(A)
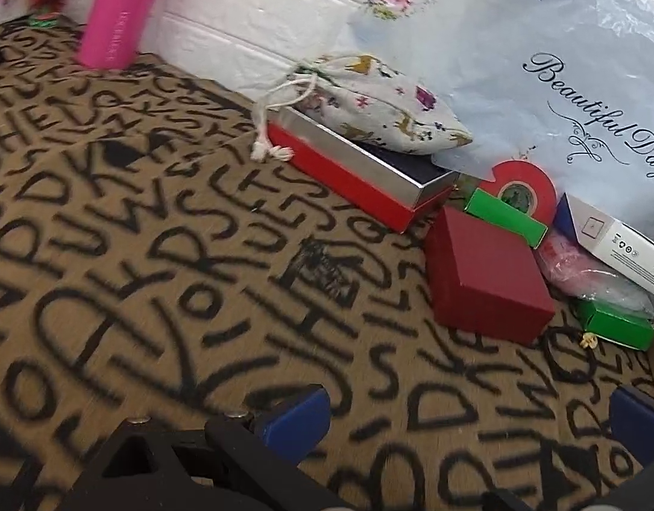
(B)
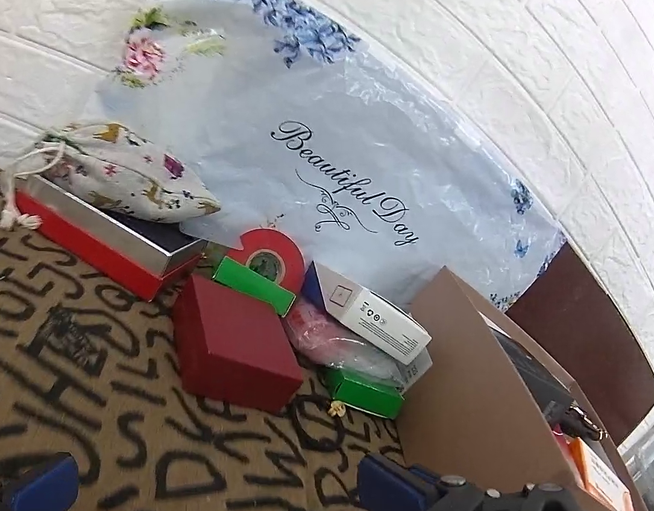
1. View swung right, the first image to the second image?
yes
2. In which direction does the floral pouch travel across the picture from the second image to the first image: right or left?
right
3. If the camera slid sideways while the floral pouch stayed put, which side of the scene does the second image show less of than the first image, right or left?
left
